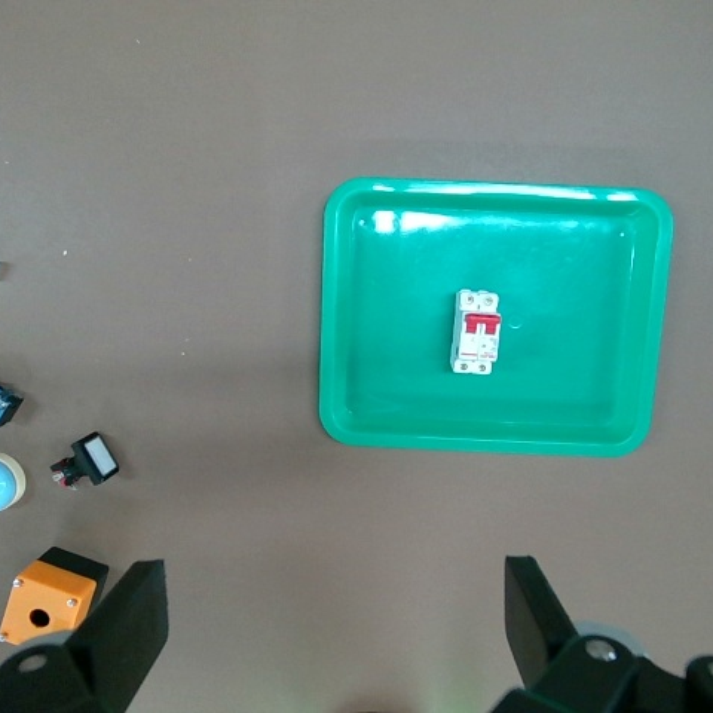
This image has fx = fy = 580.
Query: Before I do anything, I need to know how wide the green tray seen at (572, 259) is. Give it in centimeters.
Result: 33.2
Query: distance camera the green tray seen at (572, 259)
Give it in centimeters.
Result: 57.3
